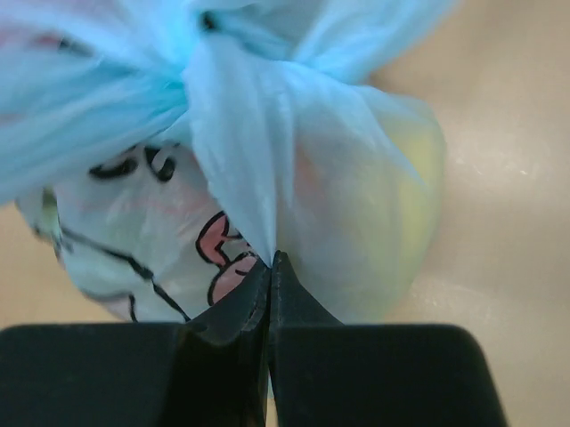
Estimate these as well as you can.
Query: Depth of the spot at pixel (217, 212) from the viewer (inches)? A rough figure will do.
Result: 6
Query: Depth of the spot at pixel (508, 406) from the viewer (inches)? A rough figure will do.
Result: 9
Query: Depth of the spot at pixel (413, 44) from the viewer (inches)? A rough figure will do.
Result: 8
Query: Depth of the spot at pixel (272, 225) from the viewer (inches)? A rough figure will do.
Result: 6
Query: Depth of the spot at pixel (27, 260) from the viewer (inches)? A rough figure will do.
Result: 12
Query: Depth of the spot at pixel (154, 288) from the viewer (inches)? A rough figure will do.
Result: 6
